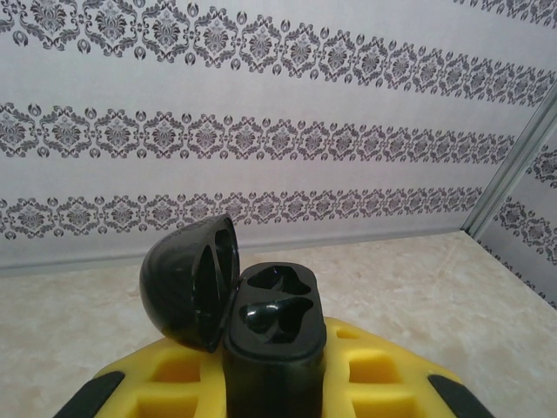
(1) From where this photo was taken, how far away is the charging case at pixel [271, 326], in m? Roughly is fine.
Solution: 0.08 m
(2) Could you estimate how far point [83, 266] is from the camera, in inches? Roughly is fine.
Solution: 21 in
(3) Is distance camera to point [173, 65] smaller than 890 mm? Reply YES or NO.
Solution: YES
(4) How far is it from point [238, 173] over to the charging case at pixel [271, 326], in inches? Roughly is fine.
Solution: 19 in
